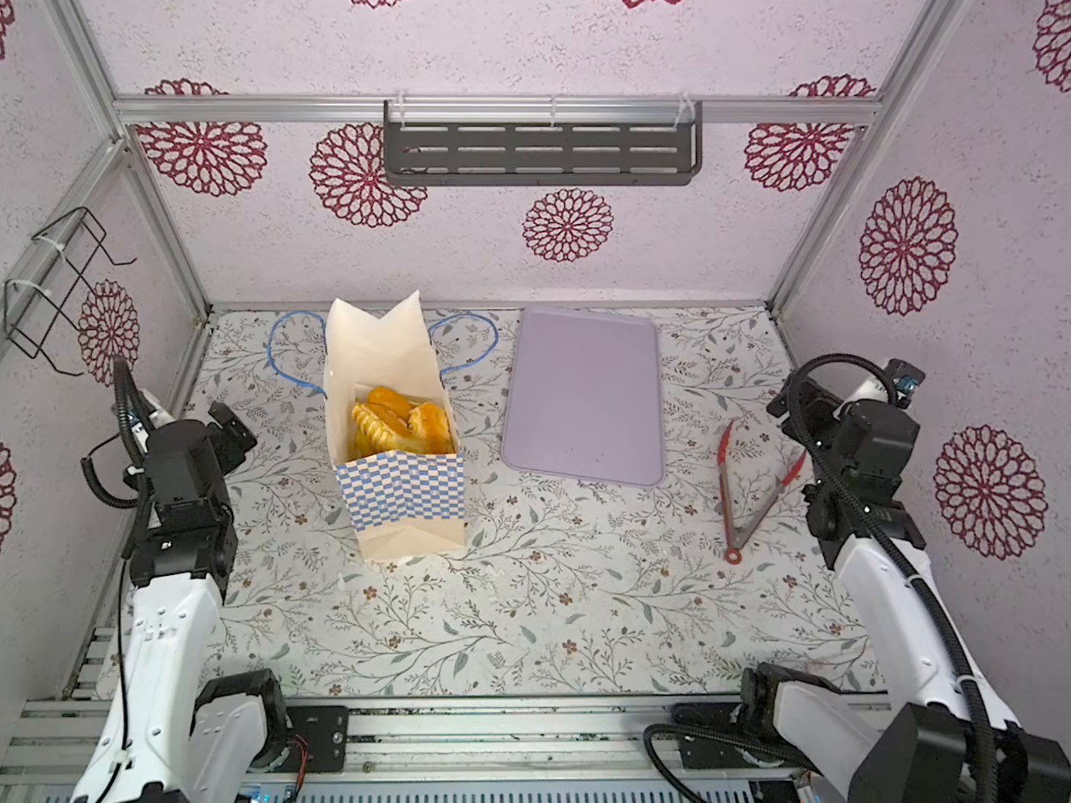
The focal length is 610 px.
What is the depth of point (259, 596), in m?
0.872
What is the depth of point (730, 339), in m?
1.189
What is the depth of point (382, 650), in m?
0.827
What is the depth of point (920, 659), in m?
0.456
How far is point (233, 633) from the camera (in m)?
0.840
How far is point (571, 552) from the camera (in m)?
0.914
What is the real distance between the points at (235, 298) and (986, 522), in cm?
129.9
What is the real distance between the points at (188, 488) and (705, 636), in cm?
69.4
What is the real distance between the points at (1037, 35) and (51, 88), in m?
1.251
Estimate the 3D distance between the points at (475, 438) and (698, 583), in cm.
40.4
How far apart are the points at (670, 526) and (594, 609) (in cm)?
18.3
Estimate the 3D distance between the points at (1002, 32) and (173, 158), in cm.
119.8
